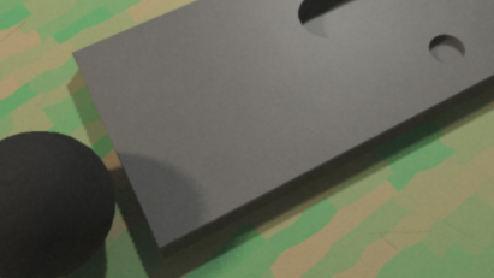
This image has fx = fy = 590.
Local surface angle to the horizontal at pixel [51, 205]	37 degrees
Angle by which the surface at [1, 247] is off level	50 degrees
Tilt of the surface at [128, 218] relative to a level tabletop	0 degrees
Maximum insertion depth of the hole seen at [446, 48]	0.4 cm
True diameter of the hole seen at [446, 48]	1.7 cm
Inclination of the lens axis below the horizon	63 degrees
